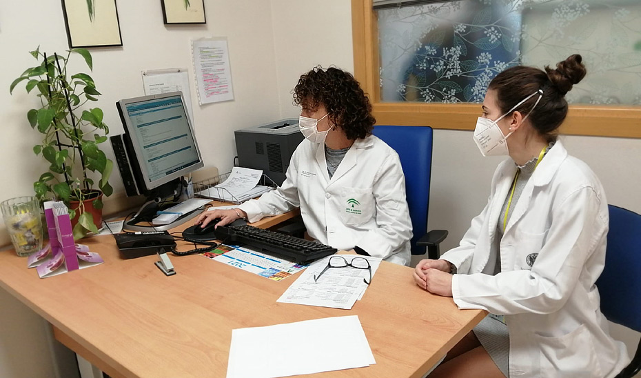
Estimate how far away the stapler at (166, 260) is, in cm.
159.6
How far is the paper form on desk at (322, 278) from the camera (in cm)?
138.9
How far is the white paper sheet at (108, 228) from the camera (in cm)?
201.8
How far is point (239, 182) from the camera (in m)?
2.512
